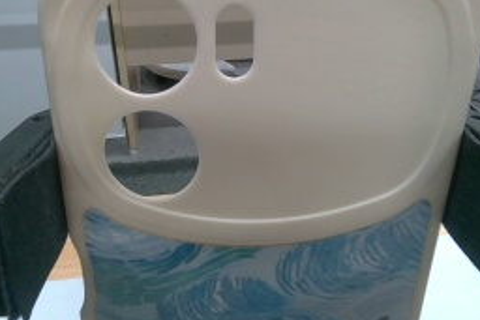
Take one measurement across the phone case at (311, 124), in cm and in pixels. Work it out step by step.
True span ~ 7.8 cm
Edges: (53, 124), (464, 124)
Span in pixels = 464 - 53 = 411 px
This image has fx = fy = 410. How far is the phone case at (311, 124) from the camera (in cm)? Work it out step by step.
Depth = focal length * true span / span in pixels = 410 * 7.8 / 411 = 7.8 cm
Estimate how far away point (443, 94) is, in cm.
7.4
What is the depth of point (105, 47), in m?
1.264
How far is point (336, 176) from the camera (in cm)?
7.9
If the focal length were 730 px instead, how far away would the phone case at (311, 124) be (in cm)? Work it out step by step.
Depth = focal length * true span / span in pixels = 730 * 7.8 / 411 = 13.9 cm
